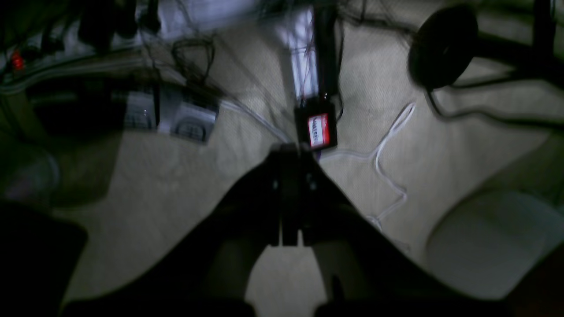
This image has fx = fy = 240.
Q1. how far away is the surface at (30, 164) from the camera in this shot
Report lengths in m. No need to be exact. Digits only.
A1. 0.50

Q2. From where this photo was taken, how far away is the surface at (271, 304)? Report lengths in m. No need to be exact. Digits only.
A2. 0.94

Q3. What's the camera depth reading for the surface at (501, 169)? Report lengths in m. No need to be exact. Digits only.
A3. 1.05

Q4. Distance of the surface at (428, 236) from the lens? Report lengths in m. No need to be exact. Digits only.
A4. 1.19

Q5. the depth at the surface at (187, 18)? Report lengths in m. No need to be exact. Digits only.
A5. 0.44

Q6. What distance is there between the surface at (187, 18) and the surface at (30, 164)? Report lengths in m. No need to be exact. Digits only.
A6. 0.46

